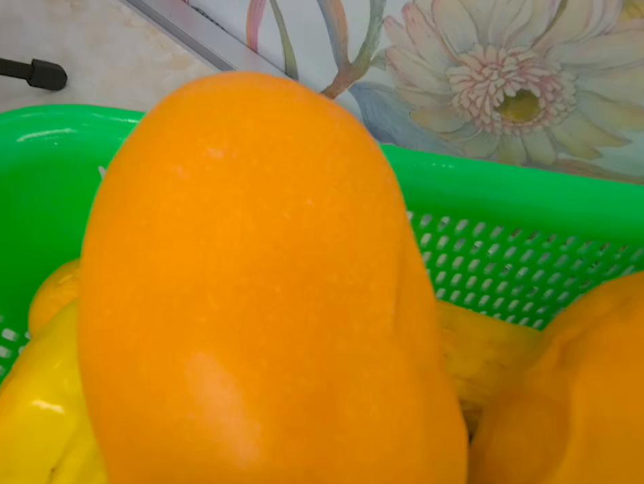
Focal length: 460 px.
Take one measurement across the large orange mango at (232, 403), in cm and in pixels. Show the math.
True size ≈ 5.5 cm
Edge pixels: (97, 432), (442, 359)
Apparent size = √((442 − 97)² + (432 − 359)²) = 353 px
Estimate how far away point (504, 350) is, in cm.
19.3
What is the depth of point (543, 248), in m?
0.184
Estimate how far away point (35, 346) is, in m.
0.143
